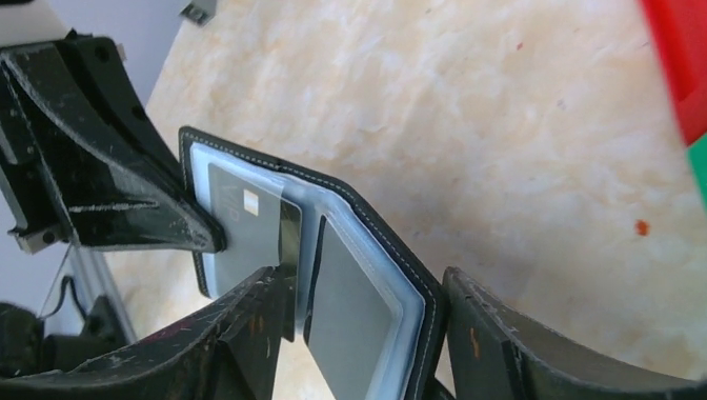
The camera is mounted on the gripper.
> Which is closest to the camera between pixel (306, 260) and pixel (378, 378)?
pixel (378, 378)
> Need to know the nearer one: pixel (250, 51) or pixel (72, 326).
pixel (250, 51)
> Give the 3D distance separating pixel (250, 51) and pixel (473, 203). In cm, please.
33
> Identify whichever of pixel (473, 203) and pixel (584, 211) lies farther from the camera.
pixel (473, 203)
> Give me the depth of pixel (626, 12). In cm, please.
22
